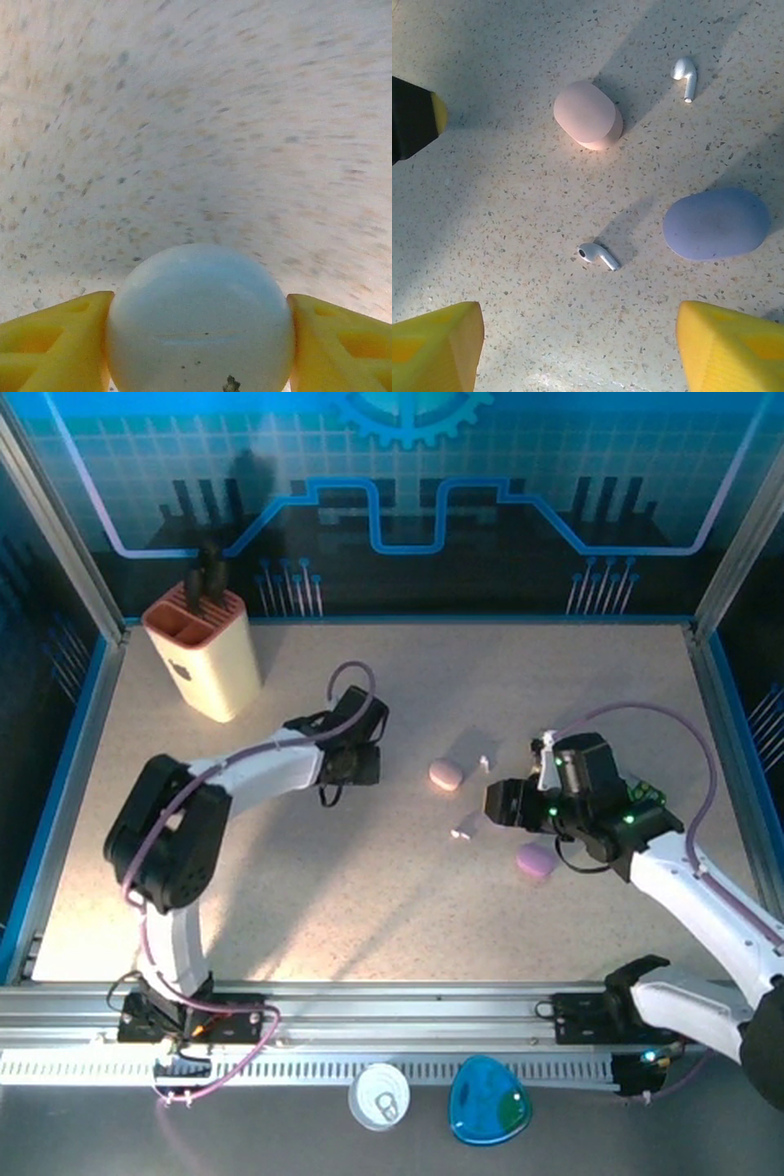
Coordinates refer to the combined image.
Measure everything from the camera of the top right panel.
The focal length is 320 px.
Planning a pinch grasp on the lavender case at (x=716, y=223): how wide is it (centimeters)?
4.0 cm
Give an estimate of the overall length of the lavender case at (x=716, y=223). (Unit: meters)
0.059 m
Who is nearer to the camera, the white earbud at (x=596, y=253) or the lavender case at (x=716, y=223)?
the lavender case
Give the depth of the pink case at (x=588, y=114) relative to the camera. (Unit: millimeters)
239 mm
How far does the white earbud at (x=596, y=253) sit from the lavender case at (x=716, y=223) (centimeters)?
8.8 cm
